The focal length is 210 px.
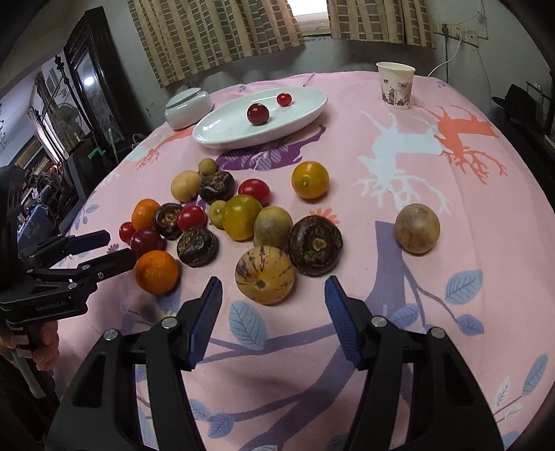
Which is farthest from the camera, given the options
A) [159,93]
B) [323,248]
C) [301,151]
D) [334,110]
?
[159,93]

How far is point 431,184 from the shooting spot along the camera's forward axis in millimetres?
181

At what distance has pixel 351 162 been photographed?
23.5 cm

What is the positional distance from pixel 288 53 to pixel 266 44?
139 millimetres

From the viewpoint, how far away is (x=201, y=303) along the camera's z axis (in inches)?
3.51

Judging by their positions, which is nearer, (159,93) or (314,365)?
(314,365)

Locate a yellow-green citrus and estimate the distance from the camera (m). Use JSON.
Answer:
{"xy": [241, 217], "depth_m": 0.182}

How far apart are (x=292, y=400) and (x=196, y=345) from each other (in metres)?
0.088

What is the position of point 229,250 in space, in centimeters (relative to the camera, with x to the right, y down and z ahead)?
(-4.3, 2.3, 19.9)

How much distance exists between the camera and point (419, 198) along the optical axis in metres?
0.176

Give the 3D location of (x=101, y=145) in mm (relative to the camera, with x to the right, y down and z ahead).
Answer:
(-1531, -713, 1320)

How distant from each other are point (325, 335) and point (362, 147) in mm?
227

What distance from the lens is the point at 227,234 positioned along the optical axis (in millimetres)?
212

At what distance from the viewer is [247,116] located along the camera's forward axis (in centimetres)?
34.3

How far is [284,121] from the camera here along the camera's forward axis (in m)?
0.341

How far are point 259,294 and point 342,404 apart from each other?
3.82 inches

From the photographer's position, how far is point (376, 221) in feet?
0.583

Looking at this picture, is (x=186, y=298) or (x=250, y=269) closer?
(x=250, y=269)

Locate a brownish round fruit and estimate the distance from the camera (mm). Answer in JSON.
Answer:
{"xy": [417, 228], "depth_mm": 134}

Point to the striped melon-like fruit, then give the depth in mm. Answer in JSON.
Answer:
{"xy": [265, 275], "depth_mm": 137}
